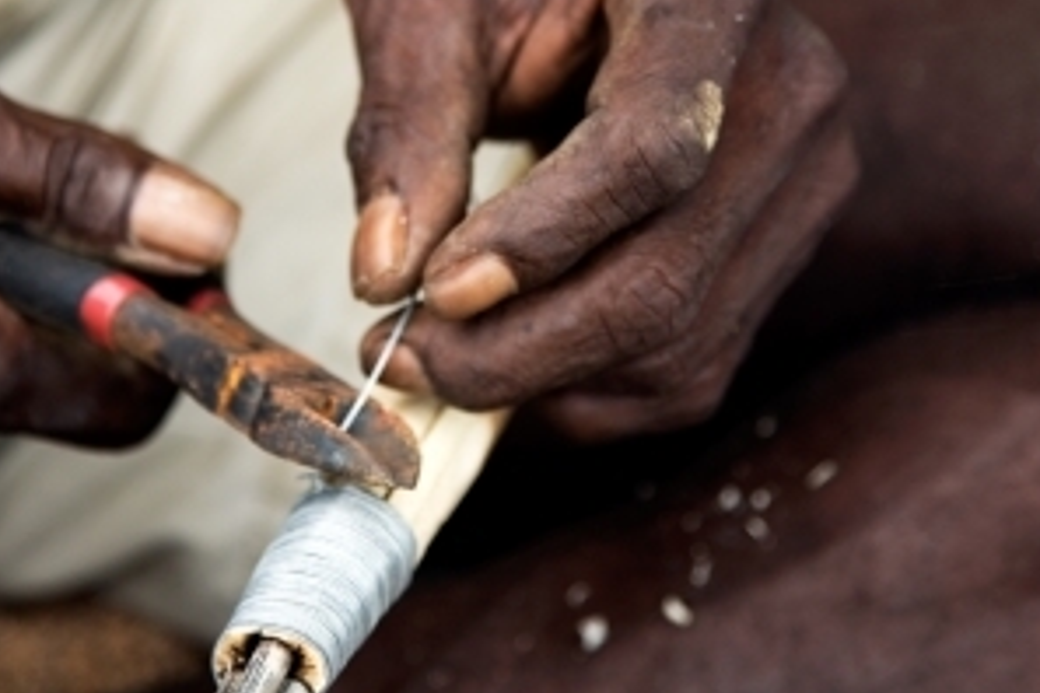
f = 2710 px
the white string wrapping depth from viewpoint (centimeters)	47.2
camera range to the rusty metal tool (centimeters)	51.4
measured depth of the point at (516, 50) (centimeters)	56.4
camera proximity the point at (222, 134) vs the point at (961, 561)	point at (961, 561)
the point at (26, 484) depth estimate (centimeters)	65.9
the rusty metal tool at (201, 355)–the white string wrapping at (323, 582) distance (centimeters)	6.1
